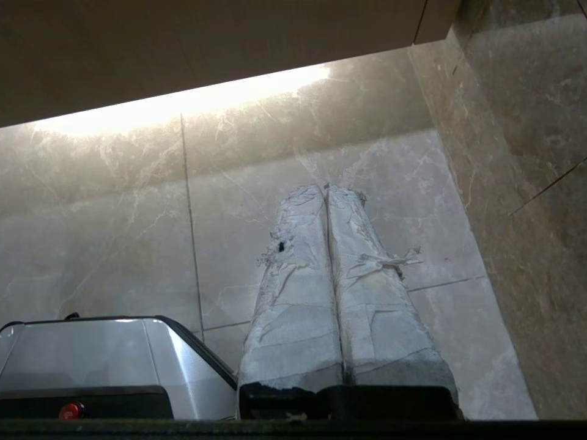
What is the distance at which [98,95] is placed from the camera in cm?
68.1

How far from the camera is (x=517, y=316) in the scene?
0.68 metres

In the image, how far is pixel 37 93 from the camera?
651 mm

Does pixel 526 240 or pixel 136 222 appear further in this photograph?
pixel 136 222

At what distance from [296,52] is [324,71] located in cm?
30.1

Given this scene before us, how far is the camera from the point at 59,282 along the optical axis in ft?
2.71

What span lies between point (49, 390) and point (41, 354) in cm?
4.9

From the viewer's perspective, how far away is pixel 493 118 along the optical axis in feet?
2.12

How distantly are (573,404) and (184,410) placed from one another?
56.0cm

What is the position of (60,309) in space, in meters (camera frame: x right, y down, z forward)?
(-0.479, 0.184, 0.805)

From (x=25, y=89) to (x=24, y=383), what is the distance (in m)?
0.45

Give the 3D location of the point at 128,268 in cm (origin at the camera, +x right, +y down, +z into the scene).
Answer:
(-34.5, 10.2, 82.6)

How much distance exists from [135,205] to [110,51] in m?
0.36

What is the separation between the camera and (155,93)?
0.70m

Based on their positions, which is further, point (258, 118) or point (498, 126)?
point (258, 118)

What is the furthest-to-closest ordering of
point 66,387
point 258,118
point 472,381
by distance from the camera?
point 258,118 → point 472,381 → point 66,387

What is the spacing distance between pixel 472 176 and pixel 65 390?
0.75m

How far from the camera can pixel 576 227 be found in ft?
1.66

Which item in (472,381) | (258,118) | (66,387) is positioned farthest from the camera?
(258,118)

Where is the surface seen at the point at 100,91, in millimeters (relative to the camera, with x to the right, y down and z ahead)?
(-329, -220, 672)

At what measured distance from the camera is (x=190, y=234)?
2.767ft

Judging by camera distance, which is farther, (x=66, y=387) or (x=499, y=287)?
(x=499, y=287)

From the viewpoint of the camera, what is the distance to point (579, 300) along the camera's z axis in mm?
526
